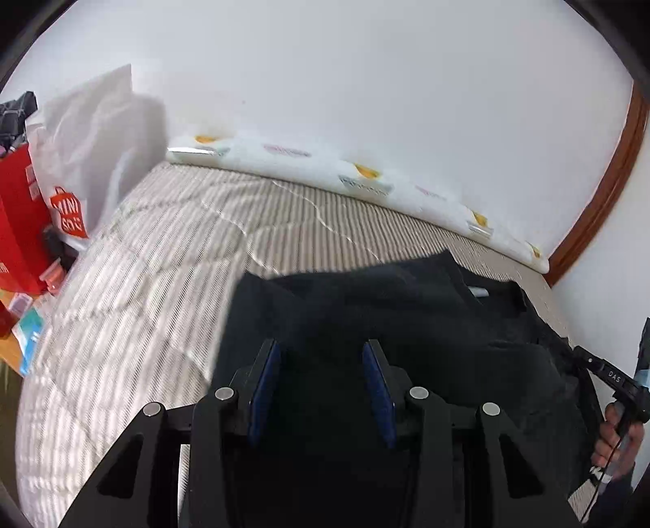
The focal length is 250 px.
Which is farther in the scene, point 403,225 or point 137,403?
point 403,225

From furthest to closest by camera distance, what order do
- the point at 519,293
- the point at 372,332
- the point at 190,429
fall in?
1. the point at 519,293
2. the point at 372,332
3. the point at 190,429

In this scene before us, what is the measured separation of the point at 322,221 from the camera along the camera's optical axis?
0.296 metres

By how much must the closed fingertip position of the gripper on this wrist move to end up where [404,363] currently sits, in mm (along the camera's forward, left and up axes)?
(34, -60, -24)

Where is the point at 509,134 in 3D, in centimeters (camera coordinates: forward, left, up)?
(29.9, -34.3, 26.7)

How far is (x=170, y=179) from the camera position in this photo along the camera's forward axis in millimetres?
268

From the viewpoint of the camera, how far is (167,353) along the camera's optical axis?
14.1cm

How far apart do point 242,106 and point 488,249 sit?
50.1 centimetres

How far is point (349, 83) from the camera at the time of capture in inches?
10.74

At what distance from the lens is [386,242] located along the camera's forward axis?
303 millimetres

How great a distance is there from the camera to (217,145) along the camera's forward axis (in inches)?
11.59

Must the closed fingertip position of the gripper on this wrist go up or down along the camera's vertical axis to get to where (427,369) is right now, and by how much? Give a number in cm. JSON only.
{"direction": "down", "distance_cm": 3.2}

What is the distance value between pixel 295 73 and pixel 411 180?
25.2 centimetres

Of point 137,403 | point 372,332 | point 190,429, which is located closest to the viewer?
point 190,429

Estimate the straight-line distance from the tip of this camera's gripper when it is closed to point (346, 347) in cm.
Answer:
3.2

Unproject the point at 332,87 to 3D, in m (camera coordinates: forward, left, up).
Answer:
(0.277, -0.017, 0.274)

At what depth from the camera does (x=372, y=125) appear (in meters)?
0.320

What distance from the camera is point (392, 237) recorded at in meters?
0.317

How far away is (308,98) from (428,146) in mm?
203

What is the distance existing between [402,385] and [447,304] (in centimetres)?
17.0

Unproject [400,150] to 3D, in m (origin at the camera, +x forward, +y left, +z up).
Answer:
(0.347, -0.126, 0.207)

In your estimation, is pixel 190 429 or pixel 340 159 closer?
pixel 190 429

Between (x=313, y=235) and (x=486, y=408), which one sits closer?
(x=486, y=408)

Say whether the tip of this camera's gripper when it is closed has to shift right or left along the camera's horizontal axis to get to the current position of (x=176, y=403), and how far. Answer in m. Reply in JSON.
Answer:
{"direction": "left", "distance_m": 0.089}

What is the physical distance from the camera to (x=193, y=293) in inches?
7.06

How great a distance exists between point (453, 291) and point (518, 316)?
0.469 feet

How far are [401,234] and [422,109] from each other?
0.679 ft
